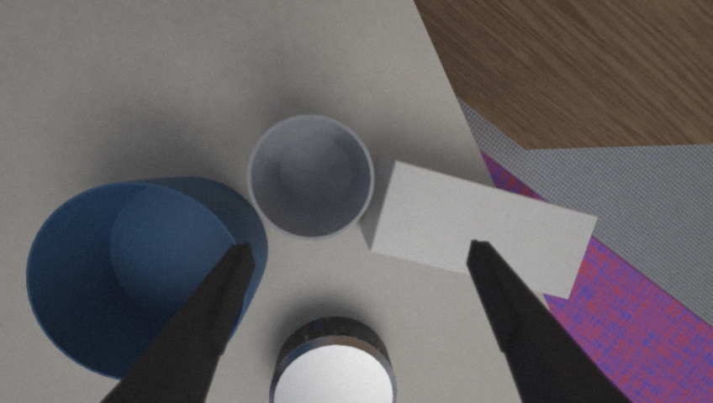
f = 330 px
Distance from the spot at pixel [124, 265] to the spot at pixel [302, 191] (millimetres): 127
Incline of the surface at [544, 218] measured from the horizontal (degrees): 0
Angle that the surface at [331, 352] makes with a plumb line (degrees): 90
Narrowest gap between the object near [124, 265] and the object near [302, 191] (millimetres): 16
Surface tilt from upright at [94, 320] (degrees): 1
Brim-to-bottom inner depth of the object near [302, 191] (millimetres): 58
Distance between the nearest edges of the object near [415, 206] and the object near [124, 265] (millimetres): 64
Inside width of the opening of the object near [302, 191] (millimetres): 60
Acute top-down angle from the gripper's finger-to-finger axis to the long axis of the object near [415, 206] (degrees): 16
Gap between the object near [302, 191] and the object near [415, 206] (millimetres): 8
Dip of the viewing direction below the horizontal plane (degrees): 81
